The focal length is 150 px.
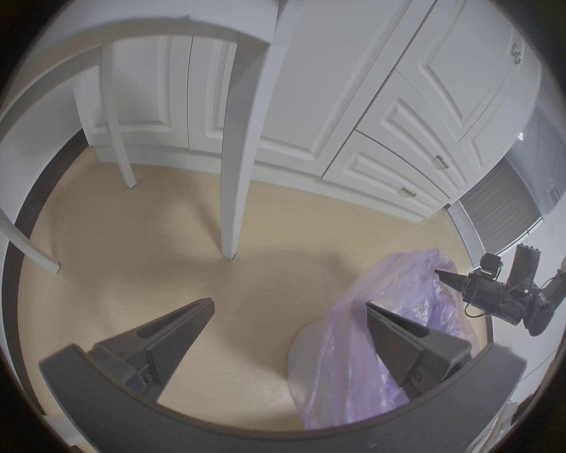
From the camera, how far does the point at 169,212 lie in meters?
0.335

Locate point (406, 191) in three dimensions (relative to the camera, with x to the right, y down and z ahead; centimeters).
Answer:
(51.5, -14.7, 52.0)

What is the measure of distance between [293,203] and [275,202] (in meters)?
0.061

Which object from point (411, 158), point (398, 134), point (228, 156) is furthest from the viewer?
point (411, 158)

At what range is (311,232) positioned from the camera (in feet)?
1.476

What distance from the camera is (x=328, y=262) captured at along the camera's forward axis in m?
0.414

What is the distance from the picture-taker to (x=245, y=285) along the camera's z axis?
0.311 m

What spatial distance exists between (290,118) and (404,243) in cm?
71.4

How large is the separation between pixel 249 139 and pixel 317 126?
29.6 cm

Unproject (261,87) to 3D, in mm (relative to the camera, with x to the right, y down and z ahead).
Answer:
(-15, -95, 80)

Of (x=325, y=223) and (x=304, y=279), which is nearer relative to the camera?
(x=304, y=279)

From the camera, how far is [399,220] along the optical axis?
2.280 ft

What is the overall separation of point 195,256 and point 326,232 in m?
0.370

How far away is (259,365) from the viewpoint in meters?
0.231

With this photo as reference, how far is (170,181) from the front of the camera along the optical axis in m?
0.379

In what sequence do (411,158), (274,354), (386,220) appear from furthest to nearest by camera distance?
(386,220), (411,158), (274,354)

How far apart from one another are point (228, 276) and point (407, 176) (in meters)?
0.664

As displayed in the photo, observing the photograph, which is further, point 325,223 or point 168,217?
point 325,223

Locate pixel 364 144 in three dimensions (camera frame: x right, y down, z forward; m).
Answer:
(0.228, -0.231, 0.365)

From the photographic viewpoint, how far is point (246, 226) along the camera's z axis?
0.389m

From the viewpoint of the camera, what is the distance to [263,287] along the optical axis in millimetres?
322

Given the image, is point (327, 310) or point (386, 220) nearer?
point (327, 310)

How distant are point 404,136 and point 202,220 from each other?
1.976ft
